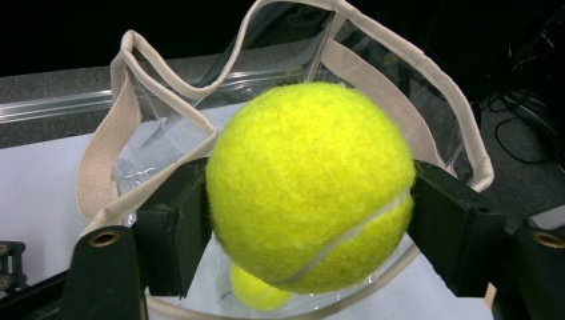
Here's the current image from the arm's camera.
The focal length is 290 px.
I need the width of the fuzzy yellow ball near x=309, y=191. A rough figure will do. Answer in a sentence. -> The physical width of the fuzzy yellow ball near x=309, y=191 comes out to 6 cm.
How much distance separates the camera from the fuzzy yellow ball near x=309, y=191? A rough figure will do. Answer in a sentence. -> The fuzzy yellow ball near x=309, y=191 is at a depth of 7 cm.
